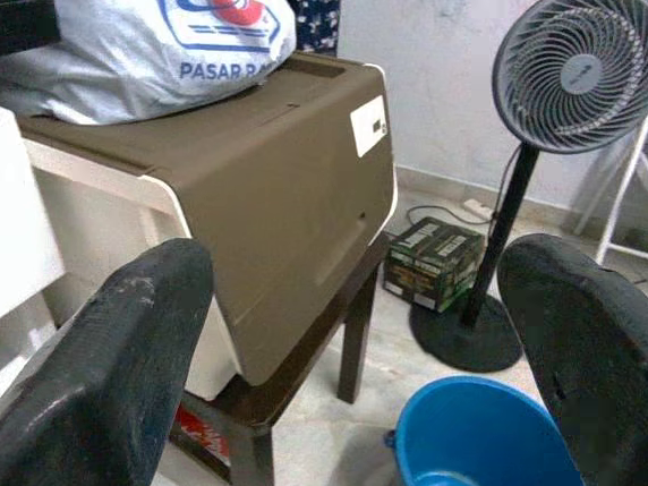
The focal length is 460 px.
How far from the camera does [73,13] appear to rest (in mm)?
342

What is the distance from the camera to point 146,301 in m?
0.068

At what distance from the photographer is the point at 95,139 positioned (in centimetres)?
32.7

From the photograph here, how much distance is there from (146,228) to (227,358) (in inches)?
4.78

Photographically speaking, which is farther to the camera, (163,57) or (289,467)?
(289,467)

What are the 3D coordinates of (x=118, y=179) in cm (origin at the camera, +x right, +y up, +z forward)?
(-13.0, 4.0, 29.2)

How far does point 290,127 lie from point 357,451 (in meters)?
0.738

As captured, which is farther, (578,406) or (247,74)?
(247,74)

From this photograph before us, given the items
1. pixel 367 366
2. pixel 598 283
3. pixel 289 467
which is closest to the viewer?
pixel 598 283

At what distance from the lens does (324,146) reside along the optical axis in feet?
1.456

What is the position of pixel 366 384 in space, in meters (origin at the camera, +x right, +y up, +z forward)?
(0.095, -0.318, 1.040)

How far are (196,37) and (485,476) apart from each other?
86.0 cm

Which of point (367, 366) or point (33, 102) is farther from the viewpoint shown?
point (367, 366)

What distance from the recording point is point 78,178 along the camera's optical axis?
1.005 feet

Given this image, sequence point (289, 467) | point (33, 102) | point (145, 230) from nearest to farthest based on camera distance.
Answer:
1. point (145, 230)
2. point (33, 102)
3. point (289, 467)

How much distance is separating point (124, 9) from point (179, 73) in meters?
0.063

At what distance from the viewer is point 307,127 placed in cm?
41.6

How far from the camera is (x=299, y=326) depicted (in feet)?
1.427

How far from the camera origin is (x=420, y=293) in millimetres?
1206

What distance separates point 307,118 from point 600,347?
376 mm

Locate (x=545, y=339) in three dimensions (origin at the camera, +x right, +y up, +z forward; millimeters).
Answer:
(41, -18, 84)

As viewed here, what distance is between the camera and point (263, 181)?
364 millimetres

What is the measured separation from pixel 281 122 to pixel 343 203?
0.426ft
